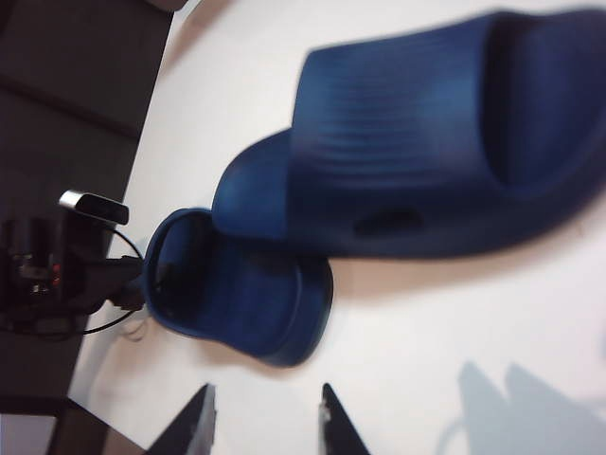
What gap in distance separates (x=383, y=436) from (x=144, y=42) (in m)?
3.739

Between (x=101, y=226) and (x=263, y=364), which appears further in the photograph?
(x=101, y=226)

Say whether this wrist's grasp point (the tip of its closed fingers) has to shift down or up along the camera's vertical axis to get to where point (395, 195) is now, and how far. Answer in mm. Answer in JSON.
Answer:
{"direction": "up", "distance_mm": 51}

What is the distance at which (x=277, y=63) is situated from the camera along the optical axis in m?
0.472

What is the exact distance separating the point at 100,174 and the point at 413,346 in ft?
10.317

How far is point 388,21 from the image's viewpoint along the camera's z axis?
13.36 inches

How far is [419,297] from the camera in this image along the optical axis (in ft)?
0.791

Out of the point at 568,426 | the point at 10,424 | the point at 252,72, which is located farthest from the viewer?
the point at 10,424

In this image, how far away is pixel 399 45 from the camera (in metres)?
0.218

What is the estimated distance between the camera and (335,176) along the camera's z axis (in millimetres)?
210

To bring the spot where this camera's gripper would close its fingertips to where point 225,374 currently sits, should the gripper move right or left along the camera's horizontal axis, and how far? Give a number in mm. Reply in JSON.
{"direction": "left", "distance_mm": 61}

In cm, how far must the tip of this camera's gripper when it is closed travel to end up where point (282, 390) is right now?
22.5

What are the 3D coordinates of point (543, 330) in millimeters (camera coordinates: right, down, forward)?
(102, 45, 188)

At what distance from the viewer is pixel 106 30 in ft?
10.427

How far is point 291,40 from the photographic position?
1.519ft

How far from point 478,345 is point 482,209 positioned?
2.67 inches

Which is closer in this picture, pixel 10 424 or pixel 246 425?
pixel 246 425

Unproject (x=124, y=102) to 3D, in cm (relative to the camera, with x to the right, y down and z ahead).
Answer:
(-135.1, -90.5, 317.8)

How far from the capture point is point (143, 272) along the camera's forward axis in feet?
1.229

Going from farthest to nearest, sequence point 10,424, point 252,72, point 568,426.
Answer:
point 10,424, point 252,72, point 568,426

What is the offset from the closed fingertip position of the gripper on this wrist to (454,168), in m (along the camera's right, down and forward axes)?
(0.071, -0.062, 0.089)

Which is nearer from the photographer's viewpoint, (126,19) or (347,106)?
(347,106)

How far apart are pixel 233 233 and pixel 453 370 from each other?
171 mm

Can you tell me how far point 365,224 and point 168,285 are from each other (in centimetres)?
25.5

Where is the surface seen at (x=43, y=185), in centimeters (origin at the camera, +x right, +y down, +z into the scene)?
(-167.6, -25.8, 273.4)

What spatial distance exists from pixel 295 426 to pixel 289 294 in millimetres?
86

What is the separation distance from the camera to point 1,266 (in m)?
0.436
